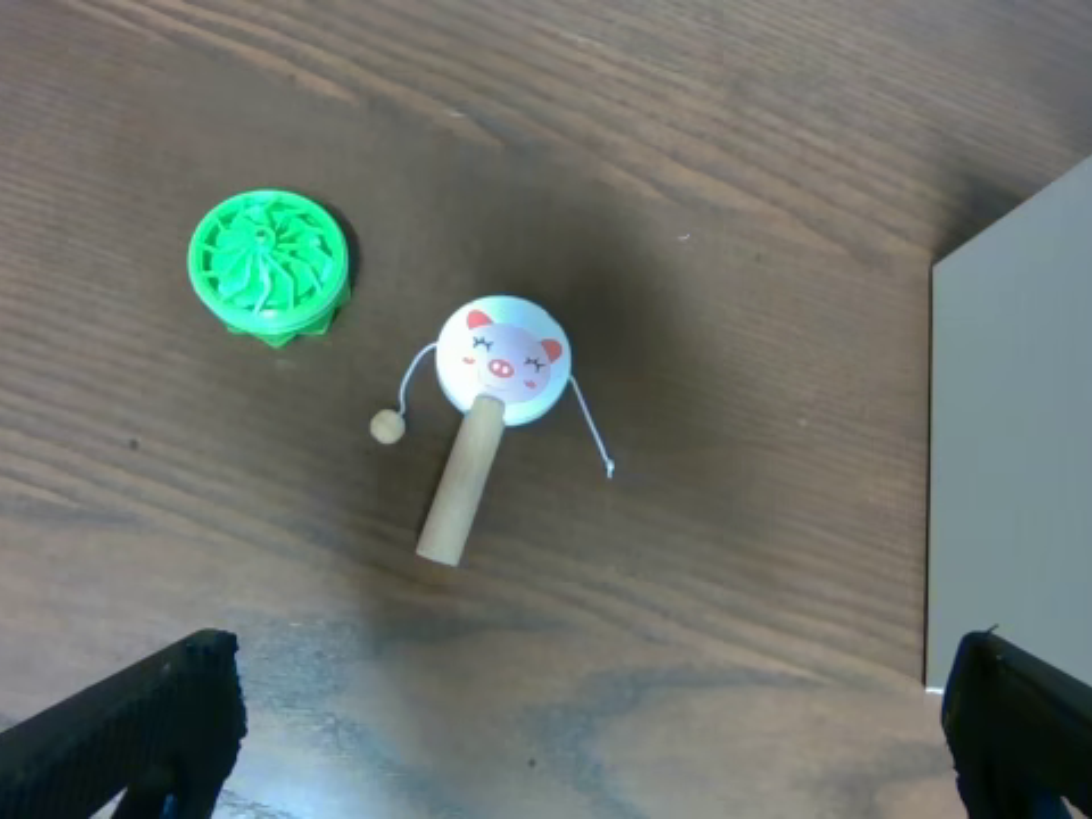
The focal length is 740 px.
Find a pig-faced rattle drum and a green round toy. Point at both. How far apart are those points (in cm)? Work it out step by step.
Pig-faced rattle drum: pixel (503, 353), depth ~ 27.2 cm
Green round toy: pixel (267, 246), depth ~ 24.8 cm
Offset in the image plane ~ 8.5 cm
Depth offset = 27.2 - 24.8 = 2.4 cm
Distance = sqrt(offset in the image plane**2 + depth offset**2) = sqrt(8.5**2 + 2.4**2) = 8.8 cm
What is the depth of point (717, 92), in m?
0.341
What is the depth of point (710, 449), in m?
0.291
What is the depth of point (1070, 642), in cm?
21.9
